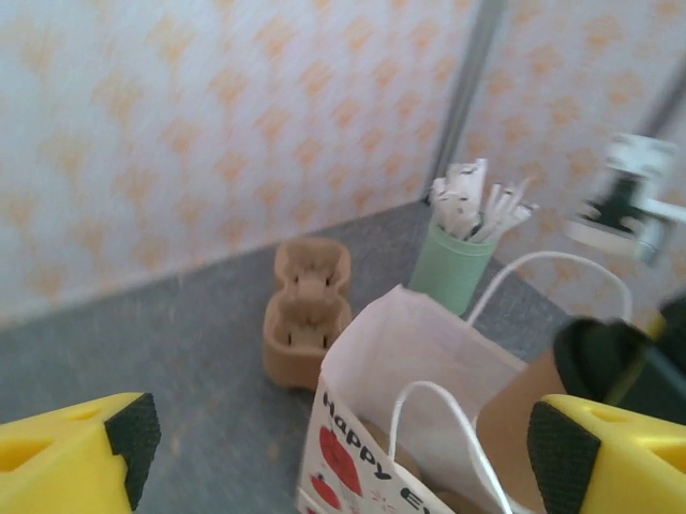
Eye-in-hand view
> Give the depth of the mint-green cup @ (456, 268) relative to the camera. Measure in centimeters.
approximately 62.6 cm
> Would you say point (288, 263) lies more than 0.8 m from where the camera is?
no
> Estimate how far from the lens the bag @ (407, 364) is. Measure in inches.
approximately 15.4 in
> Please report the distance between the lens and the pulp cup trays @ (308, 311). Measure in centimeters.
approximately 54.9 cm
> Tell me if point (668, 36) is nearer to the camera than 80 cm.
yes
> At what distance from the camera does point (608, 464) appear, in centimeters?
approximately 6.8 cm
